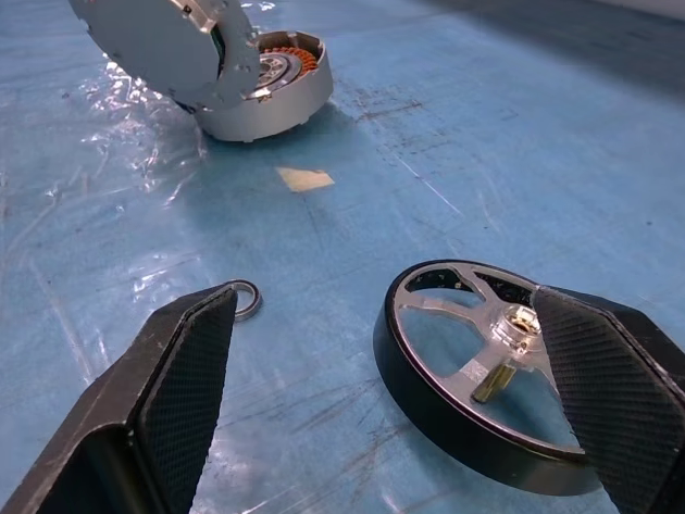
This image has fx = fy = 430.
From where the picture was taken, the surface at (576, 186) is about 24.7 cm away.
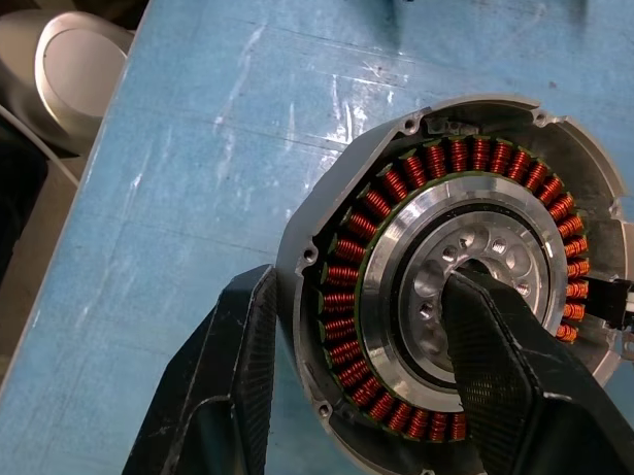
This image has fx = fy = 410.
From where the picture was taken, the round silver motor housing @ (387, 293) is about 9.9 cm away.
